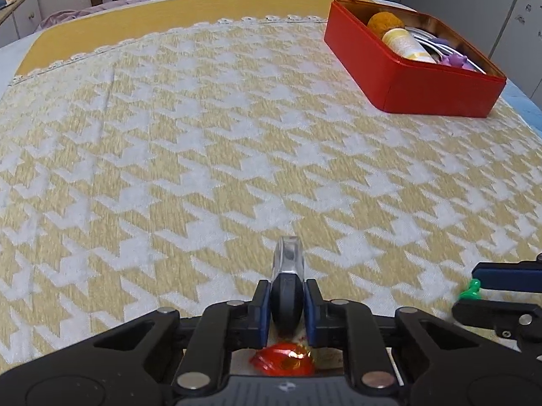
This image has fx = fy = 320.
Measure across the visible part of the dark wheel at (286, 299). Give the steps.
Physical size ≈ 5.0 cm
Endpoints: (285, 338), (288, 236)
Size in pixels = √((288 - 285)² + (338 - 236)²) = 102 px
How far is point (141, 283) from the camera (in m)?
0.171
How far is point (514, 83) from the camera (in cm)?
155.8
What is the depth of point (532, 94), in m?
1.462
